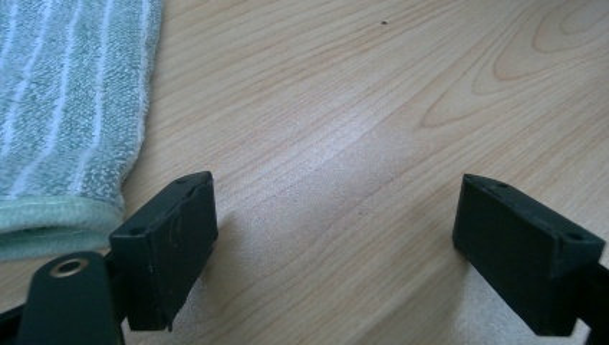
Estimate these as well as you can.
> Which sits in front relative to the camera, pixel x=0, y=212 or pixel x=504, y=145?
Pixel x=0, y=212 is closest.
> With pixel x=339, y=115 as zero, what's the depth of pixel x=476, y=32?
by 1.0 inches
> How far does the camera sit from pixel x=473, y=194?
Pixel x=473, y=194 sits about 3.1 inches away.
